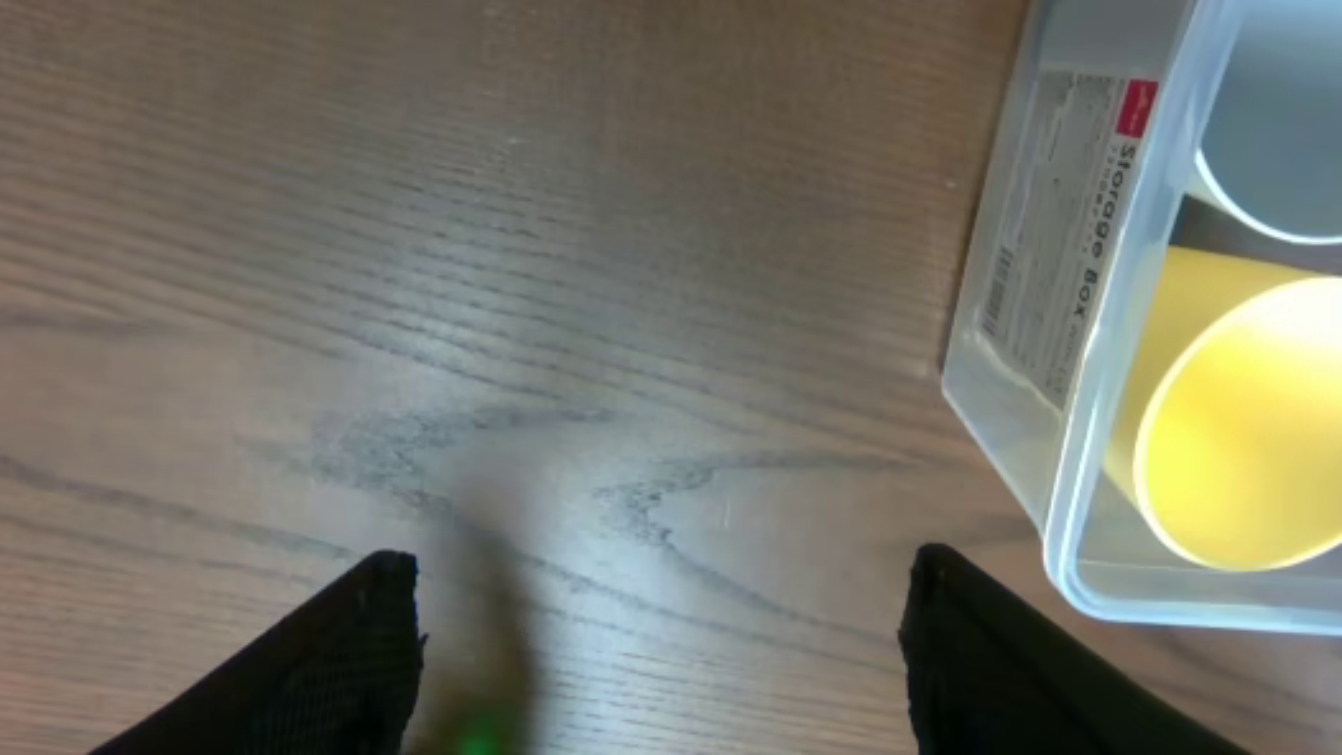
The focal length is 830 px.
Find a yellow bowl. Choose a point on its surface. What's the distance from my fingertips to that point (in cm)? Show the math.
Where the fingertips would meet: pixel (634, 590), depth ≈ 9.5 cm
Yellow bowl: pixel (1282, 406), depth ≈ 22.2 cm
Forward = object depth - fingertip depth = 22.2 - 9.5 = 12.7 cm
Right of the fingertips ≈ 17.4 cm
Down from the fingertips ≈ -0.4 cm
Total distance = √(forward² + right² + down²) = √(12.7² + 17.4² + (-0.4)²) = 21.5 cm
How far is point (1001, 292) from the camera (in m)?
0.25
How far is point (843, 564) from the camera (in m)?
0.31
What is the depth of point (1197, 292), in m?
0.20
